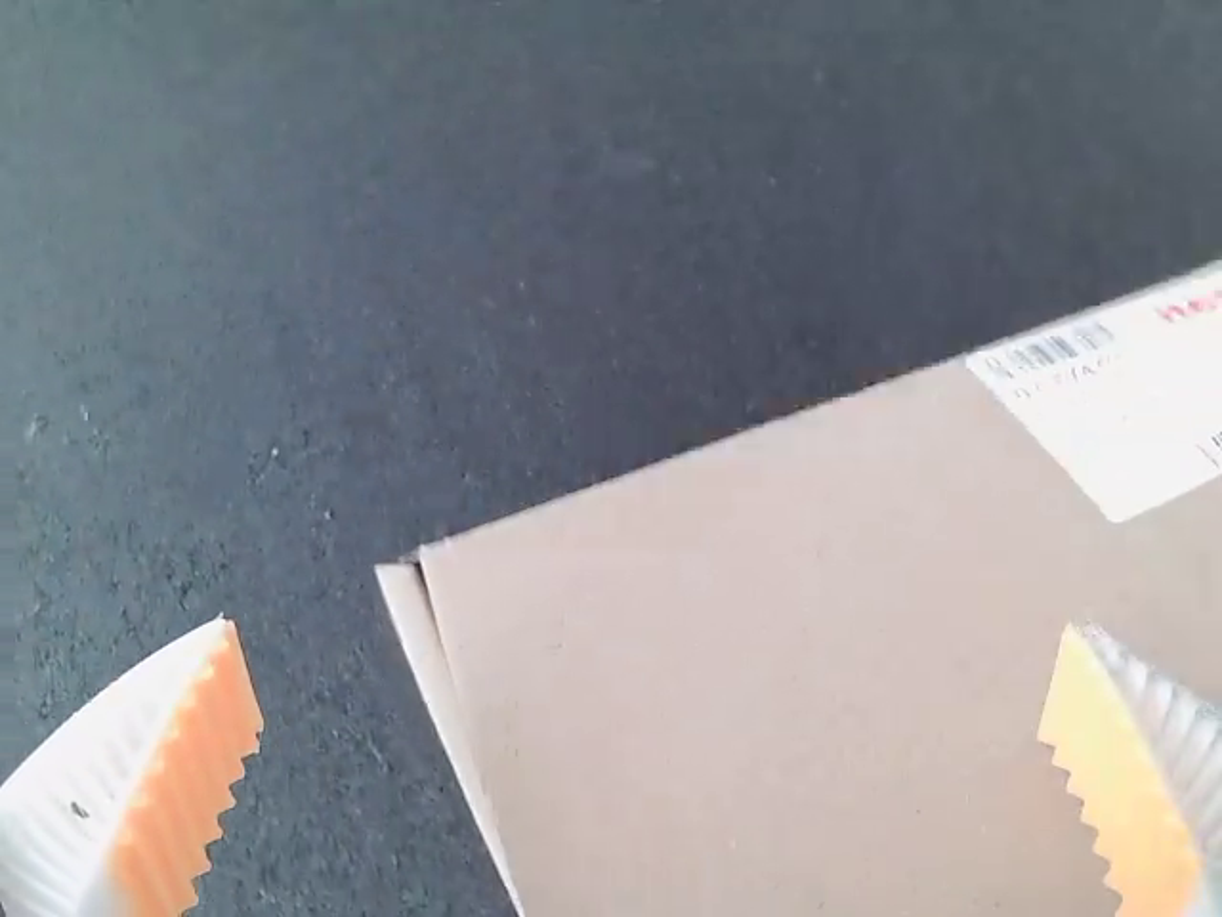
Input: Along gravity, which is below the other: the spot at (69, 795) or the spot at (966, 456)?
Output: The spot at (966, 456)
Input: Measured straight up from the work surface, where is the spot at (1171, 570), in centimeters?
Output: Roughly 9.5 centimeters
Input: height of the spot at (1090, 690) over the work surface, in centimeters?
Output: Roughly 13.1 centimeters
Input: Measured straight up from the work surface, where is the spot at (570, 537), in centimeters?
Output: Roughly 8.6 centimeters
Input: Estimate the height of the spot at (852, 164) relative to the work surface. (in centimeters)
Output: Roughly 0.0 centimeters
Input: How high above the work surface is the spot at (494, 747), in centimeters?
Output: Roughly 9.3 centimeters
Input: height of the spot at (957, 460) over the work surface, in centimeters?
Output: Roughly 8.5 centimeters
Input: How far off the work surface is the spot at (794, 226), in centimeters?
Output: Roughly 0.0 centimeters
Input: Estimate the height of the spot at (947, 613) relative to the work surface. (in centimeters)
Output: Roughly 9.3 centimeters
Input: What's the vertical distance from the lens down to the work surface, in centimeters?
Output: Roughly 24.5 centimeters
